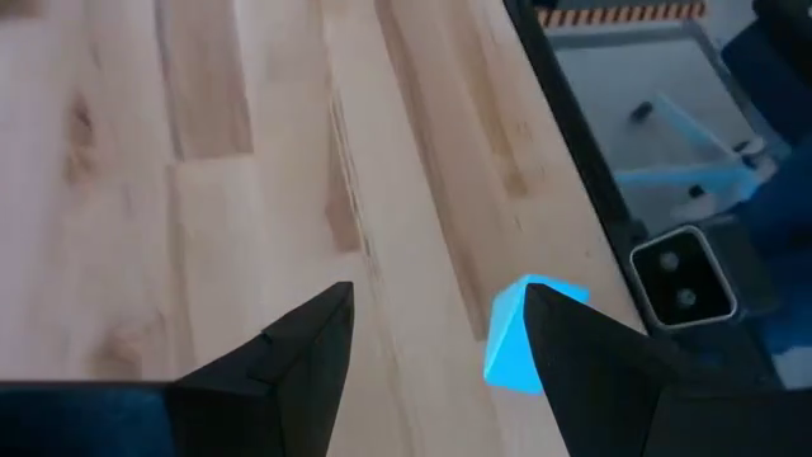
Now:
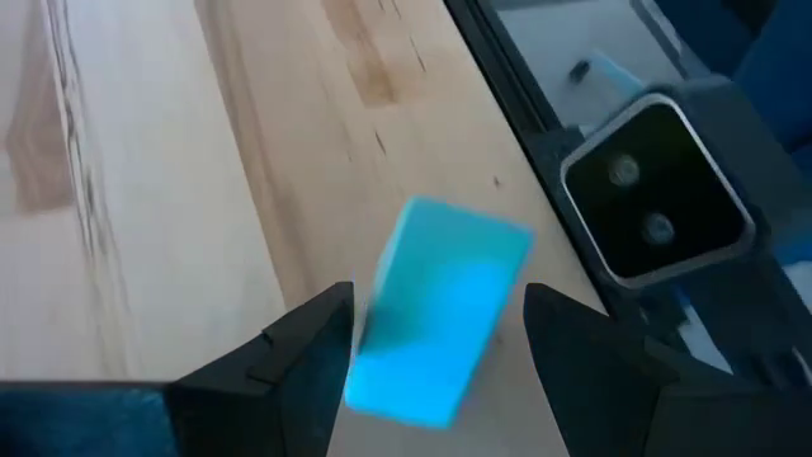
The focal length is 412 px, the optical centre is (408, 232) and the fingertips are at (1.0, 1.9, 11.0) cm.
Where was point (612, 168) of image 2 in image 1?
[662, 257]
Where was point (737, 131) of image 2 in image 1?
[736, 251]
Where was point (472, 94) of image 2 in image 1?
[574, 194]
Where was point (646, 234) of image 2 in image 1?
[679, 299]
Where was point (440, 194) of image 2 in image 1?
[552, 262]
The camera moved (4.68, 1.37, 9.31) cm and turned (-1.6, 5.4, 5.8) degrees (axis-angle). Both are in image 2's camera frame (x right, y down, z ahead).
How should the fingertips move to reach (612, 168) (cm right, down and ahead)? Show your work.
Match in image 1: (662, 257)
Lens distortion: small
Corrected for the turn = (662, 257) rotated by (1.6, -5.4, -5.8) degrees = (612, 222)
Disparity in y = 222 - 168 = 54 px
Pixels from centre = 222 - 232 = -10 px
Depth = (focal length * move down - pixels from centre * move ahead) / disparity = (412 * 1.37 - (-10) * 9.31) / 54 = (564.44 - (-93.1)) / 54 = 657.54 / 54 = 12.2 cm
Right of the camera = (x - centre x) * depth / focal length = (612 - 408) * 12.2 / 412 = 6.0 cm
Down from the camera = (y - centre y) * depth / focal length = (168 - 232) * 12.2 / 412 = -1.9 cm
From the fingertips = (right, down, depth) - fingertips = (6.0, -1.9, 12.2) - (1.0, 1.9, 11.0) = (5.0, -3.8, 1.2) cm
Between the fingers? no
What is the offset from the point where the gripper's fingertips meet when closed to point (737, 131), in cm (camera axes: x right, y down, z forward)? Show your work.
Match in image 1: (736, 251)
Lens distortion: small
Corrected for the turn = (736, 251) rotated by (1.6, -5.4, -5.8) degrees = (677, 209)
Disparity in y = 209 - 131 = 78 px
Pixels from centre = 209 - 232 = -23 px
Depth = (focal length * move down - pixels from centre * move ahead) / disparity = (412 * 1.37 - (-23) * 9.31) / 78 = (564.44 - (-214.13)) / 78 = 778.57 / 78 = 10.0 cm
Right of the camera = (x - centre x) * depth / focal length = (737 - 408) * 10.0 / 412 = 8.0 cm
Down from the camera = (y - centre y) * depth / focal length = (131 - 232) * 10.0 / 412 = -2.5 cm
From the fingertips = (right, down, depth) - fingertips = (8.0, -2.5, 10.0) - (1.0, 1.9, 11.0) = (7.0, -4.4, -1.0) cm
Between the fingers? no
